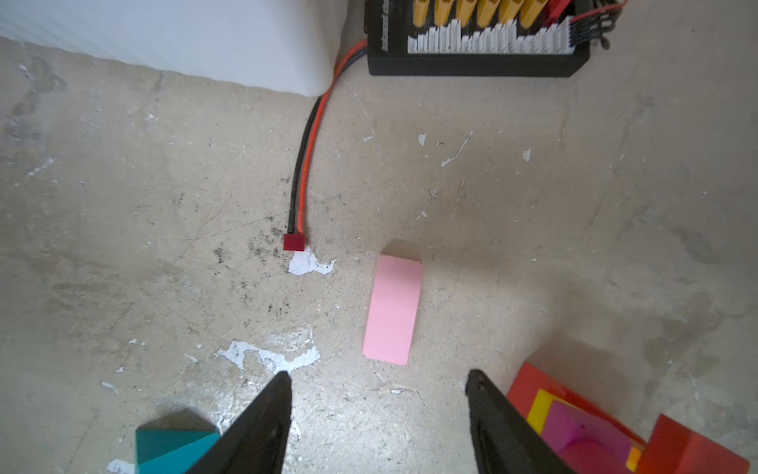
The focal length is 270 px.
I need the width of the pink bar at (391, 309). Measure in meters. Around 0.029 meters, I'd say.
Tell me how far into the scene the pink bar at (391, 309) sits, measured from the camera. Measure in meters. I'd say 0.165 meters.
